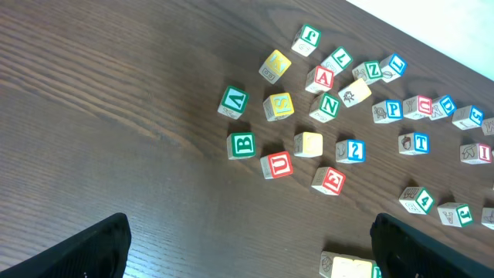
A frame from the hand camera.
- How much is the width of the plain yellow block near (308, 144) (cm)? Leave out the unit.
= 3.8
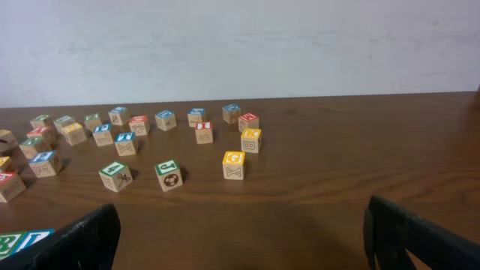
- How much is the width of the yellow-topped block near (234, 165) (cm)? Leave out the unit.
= 3.3
